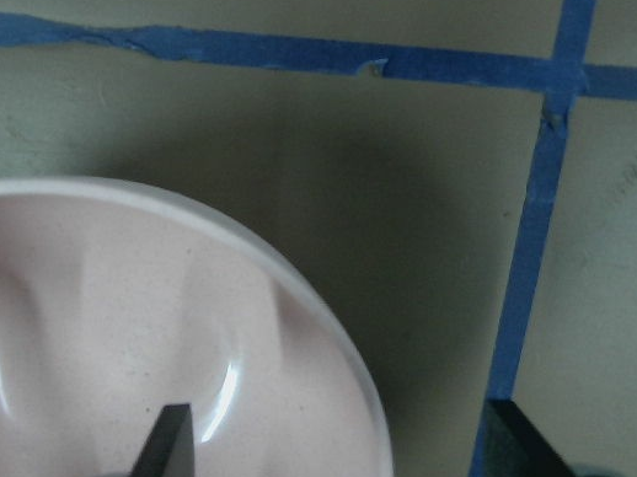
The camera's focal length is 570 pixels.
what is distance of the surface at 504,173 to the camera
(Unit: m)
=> 0.18 m
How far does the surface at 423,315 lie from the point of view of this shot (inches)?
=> 8 in
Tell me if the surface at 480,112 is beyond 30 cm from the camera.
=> No
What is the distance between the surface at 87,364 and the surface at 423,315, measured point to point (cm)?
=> 12 cm
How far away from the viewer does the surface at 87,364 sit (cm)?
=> 19 cm
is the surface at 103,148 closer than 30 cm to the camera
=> Yes
